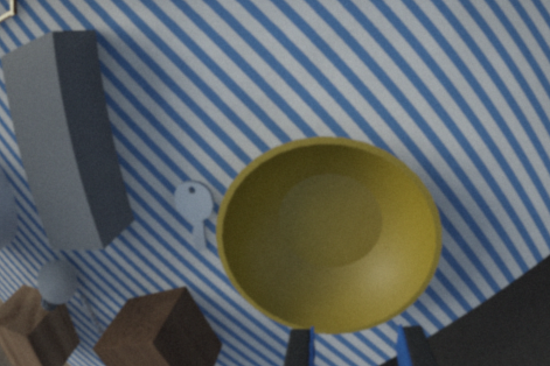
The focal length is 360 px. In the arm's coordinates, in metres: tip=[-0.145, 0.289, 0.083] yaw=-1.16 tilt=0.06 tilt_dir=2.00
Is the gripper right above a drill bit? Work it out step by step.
Drill bit: pixel (91, 314)
Spot straight below the gripper: (353, 237)
Gap right in the picture ~ -0.191 m
Gap up in the picture ~ -0.073 m
Picture right, in the arm's axes = (cos(yaw), sin(yaw)) = (cos(-1.16), sin(-1.16)) = (0.399, -0.917)
Picture up, in the arm's axes = (-sin(yaw), cos(yaw)) = (0.917, 0.399)
Move = gap right * picture right + gap up * picture up = -0.191 * (0.399, -0.917) + (-0.073) * (0.917, 0.399) = (-0.143, 0.146) m
Target = tip + move = (-0.145, 0.289) + (-0.143, 0.146) = (-0.288, 0.435) m
Length of the move = sqrt((-0.143)**2 + 0.146**2) = 0.204 m
Lined up (within 0.02 m)? 0.204 >= 0.02, so no
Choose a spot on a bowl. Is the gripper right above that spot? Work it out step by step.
Bowl: pixel (328, 234)
Spot straight below the gripper: (353, 237)
Gap right in the picture ~ -0.013 m
Gap up in the picture ~ 0.001 m
Picture right, in the arm's axes = (cos(yaw), sin(yaw)) = (cos(-1.16), sin(-1.16)) = (0.399, -0.917)
Picture up, in the arm's axes = (-sin(yaw), cos(yaw)) = (0.917, 0.399)
Move = gap right * picture right + gap up * picture up = -0.013 * (0.399, -0.917) + 0.001 * (0.917, 0.399) = (-0.004, 0.012) m
Target = tip + move = (-0.145, 0.289) + (-0.004, 0.012) = (-0.149, 0.301) m
Length of the move = sqrt((-0.004)**2 + 0.012**2) = 0.013 m
Lined up (within 0.02 m)? 0.013 < 0.02, so yes
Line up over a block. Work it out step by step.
Block: pixel (160, 347)
Spot straight below the gripper: (353, 237)
Gap right in the picture ~ -0.099 m
Gap up in the picture ~ -0.045 m
Picture right, in the arm's axes = (cos(yaw), sin(yaw)) = (cos(-1.16), sin(-1.16)) = (0.399, -0.917)
Picture up, in the arm's axes = (-sin(yaw), cos(yaw)) = (0.917, 0.399)
Move = gap right * picture right + gap up * picture up = -0.099 * (0.399, -0.917) + (-0.045) * (0.917, 0.399) = (-0.081, 0.073) m
Target = tip + move = (-0.145, 0.289) + (-0.081, 0.073) = (-0.226, 0.362) m
Length of the move = sqrt((-0.081)**2 + 0.073**2) = 0.109 m
Lined up already (within 0.02 m)? 0.109 >= 0.02, so no
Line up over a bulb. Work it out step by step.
Bulb: pixel (56, 283)
Spot straight below the gripper: (353, 237)
Gap right in the picture ~ -0.190 m
Gap up in the picture ~ -0.031 m
Picture right, in the arm's axes = (cos(yaw), sin(yaw)) = (cos(-1.16), sin(-1.16)) = (0.399, -0.917)
Picture up, in the arm's axes = (-sin(yaw), cos(yaw)) = (0.917, 0.399)
Move = gap right * picture right + gap up * picture up = -0.190 * (0.399, -0.917) + (-0.031) * (0.917, 0.399) = (-0.104, 0.162) m
Target = tip + move = (-0.145, 0.289) + (-0.104, 0.162) = (-0.249, 0.451) m
Length of the move = sqrt((-0.104)**2 + 0.162**2) = 0.193 m
Lined up already (within 0.02 m)? 0.193 >= 0.02, so no
